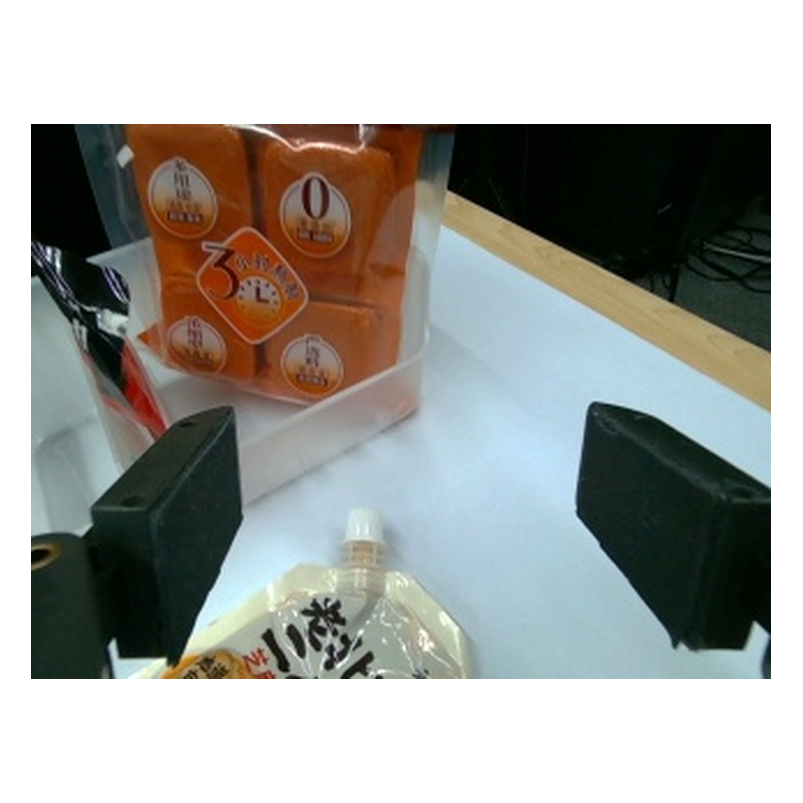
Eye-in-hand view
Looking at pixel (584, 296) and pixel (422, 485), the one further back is pixel (584, 296).
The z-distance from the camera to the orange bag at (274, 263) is 24.7 cm.
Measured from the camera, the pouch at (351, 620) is 20.8 cm away.
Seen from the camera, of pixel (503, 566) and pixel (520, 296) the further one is pixel (520, 296).
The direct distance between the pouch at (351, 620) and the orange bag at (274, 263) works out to 17.0 cm.
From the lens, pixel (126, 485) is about 6.7 cm away.
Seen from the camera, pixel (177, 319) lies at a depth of 27.1 cm.
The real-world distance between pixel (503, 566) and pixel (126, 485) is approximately 19.7 cm.
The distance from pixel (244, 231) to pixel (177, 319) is 6.8 cm.
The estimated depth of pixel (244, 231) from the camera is 24.1 cm.
